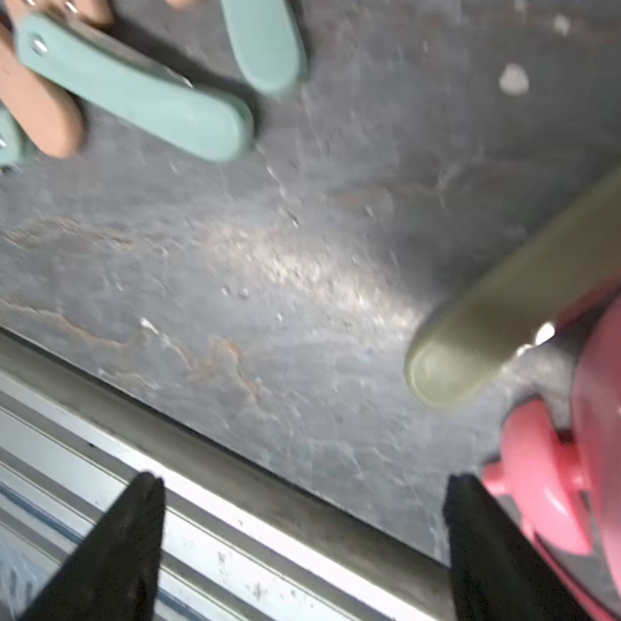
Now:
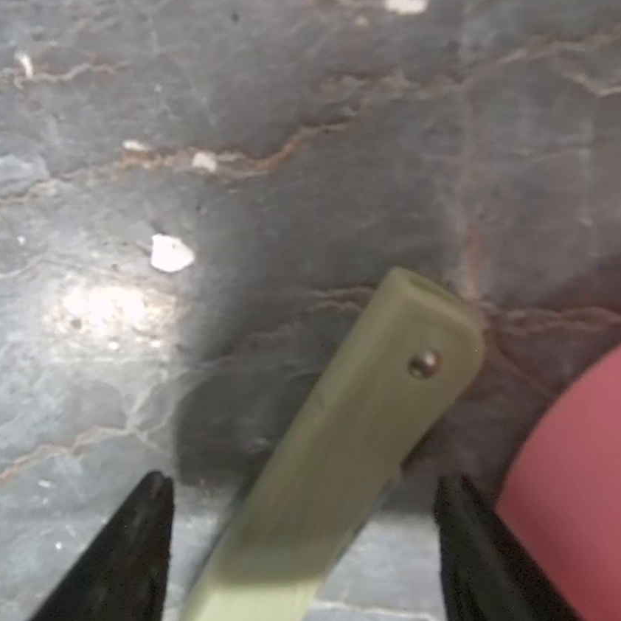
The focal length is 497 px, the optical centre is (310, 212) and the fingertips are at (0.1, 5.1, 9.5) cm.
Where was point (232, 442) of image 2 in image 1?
[501, 224]
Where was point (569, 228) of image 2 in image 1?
out of view
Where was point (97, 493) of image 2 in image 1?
[395, 231]
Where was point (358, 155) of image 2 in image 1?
out of view
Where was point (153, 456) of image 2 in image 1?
[442, 217]
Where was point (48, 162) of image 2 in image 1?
[463, 3]
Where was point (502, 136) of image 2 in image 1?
out of view
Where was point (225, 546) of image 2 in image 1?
[451, 311]
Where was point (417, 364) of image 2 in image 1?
out of view
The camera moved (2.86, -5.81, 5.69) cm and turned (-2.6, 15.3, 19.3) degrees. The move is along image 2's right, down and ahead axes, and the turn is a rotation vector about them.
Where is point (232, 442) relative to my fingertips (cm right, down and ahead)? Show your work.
Same point in image 1: (501, 224)
Lens distortion: small
Corrected for the turn = (501, 224) rotated by (2.6, -15.3, -19.3) degrees = (352, 163)
Disparity in y = 163 - 442 = -279 px
Pixels from centre = 163 - 212 = -49 px
Depth = (focal length * move down - pixels from centre * move ahead) / disparity = (497 * (-5.81) - (-49) * 5.69) / (-279) = (-2887.57 - (-278.81)) / (-279) = -2608.76 / (-279) = 9.4 cm
Right of the camera ≈ -1.5 cm
Down from the camera ≈ 4.0 cm
From the fingertips = (right, down, depth) - fingertips = (-1.5, 4.0, 9.4) - (0.1, 5.1, 9.5) = (-1.6, -1.1, -0.1) cm
Would the fingertips close on that exact spot? yes
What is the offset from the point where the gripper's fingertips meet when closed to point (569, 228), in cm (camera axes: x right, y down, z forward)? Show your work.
Same point in image 1: out of view, so can't triangulate
Depth by eye ≈ 8.6 cm
Right of the camera = (x - centre x) * depth / focal length = (569 - 310) * 8.6 / 497 = 4.5 cm
Down from the camera = (y - centre y) * depth / focal length = (228 - 212) * 8.6 / 497 = 0.3 cm
From the fingertips = (right, down, depth) - fingertips = (4.5, 0.3, 8.6) - (0.1, 5.1, 9.5) = (4.4, -4.8, -0.9) cm
Would the fingertips close on that exact spot? no
